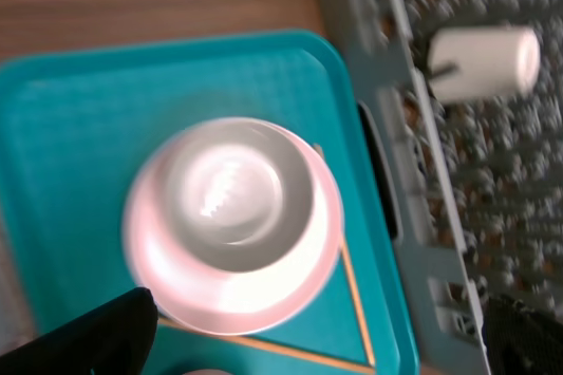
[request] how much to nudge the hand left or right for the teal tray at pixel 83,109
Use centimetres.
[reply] 18.8 to the left
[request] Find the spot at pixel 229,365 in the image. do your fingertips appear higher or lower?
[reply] higher
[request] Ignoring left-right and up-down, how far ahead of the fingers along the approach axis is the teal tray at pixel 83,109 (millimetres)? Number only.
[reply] 198
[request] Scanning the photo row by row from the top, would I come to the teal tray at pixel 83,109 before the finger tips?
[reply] yes
